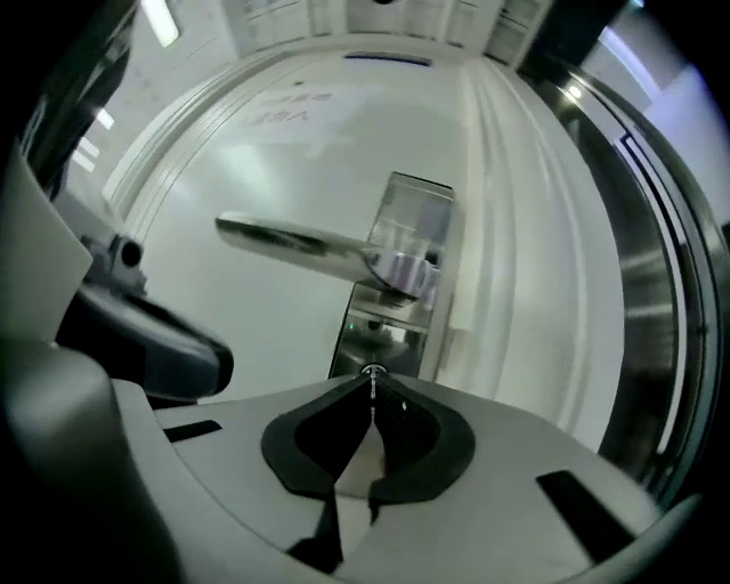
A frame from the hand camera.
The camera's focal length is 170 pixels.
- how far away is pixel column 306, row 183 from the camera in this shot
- 16.9 centimetres
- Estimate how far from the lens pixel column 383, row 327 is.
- 12.3 centimetres
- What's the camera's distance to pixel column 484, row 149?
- 13.8 centimetres
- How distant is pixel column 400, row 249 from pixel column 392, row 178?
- 8.5 centimetres
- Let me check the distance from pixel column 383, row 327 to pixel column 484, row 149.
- 21.8 centimetres
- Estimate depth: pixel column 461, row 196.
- 15.8 centimetres
